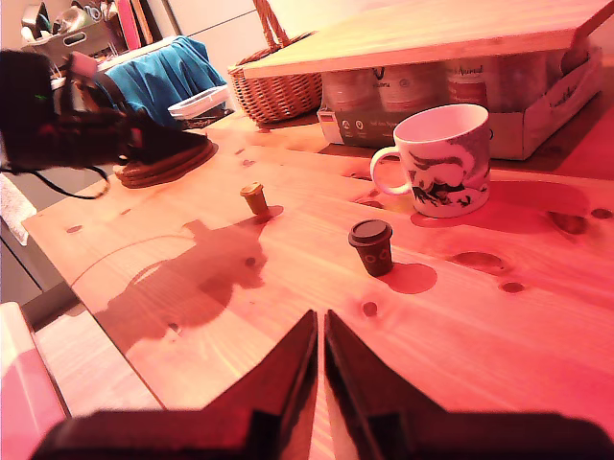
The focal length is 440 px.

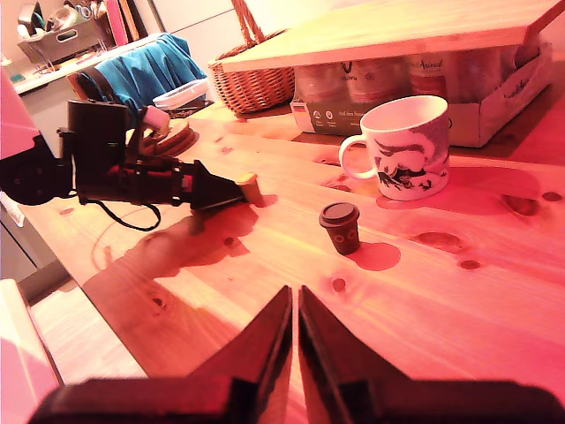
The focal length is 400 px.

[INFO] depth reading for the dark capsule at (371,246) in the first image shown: 36 cm.
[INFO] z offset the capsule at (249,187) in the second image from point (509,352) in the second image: 27 cm.
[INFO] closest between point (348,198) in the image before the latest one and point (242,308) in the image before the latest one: Point (242,308) in the image before the latest one.
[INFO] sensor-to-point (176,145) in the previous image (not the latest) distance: 52 cm.
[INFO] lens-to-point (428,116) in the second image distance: 42 cm.
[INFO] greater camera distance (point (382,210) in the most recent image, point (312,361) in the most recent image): Point (382,210) in the most recent image.
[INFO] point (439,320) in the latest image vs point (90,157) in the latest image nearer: Point (439,320) in the latest image.
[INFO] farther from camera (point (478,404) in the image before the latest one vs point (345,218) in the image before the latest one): Point (345,218) in the image before the latest one.
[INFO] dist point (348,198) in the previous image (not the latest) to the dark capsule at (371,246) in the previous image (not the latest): 17 cm.
